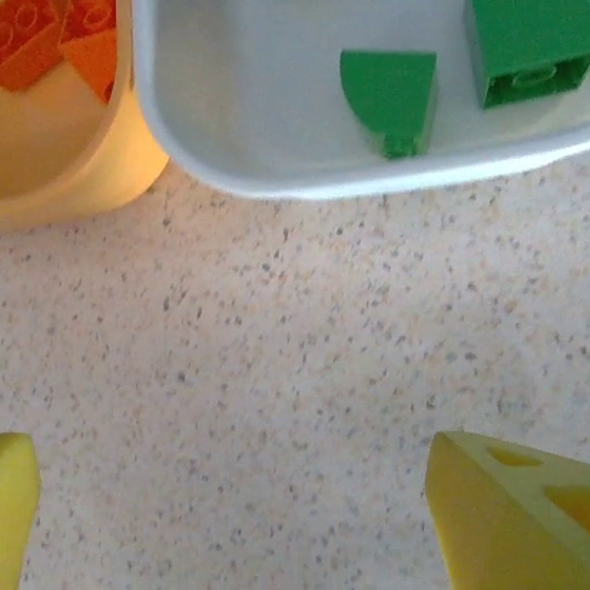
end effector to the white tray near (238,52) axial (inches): 7.2
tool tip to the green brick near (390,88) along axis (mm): 121
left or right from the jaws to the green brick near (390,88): right
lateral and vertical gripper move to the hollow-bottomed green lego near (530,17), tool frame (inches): right by 3.6, then up by 2.4
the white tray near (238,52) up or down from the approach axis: up
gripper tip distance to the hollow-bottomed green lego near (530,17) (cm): 16.1
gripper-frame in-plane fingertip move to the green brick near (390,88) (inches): right by 2.1, then up by 1.5
